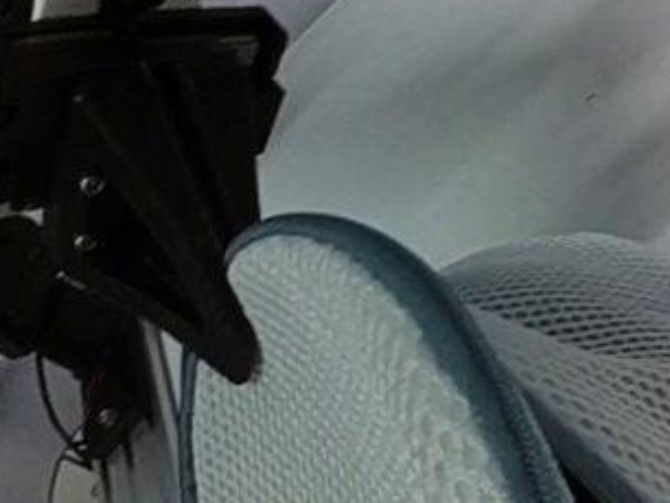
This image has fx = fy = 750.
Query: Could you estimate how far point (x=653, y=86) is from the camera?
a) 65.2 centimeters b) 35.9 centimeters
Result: b
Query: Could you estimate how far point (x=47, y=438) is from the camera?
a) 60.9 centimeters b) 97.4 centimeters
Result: a
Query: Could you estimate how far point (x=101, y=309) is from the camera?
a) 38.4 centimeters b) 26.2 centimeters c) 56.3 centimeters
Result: c
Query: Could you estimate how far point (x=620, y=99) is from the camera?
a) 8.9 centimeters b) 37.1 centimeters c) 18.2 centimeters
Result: b
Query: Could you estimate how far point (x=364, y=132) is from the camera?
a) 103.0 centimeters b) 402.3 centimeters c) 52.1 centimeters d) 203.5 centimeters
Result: c
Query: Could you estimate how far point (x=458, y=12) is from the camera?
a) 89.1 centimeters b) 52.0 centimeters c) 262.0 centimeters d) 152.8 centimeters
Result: b
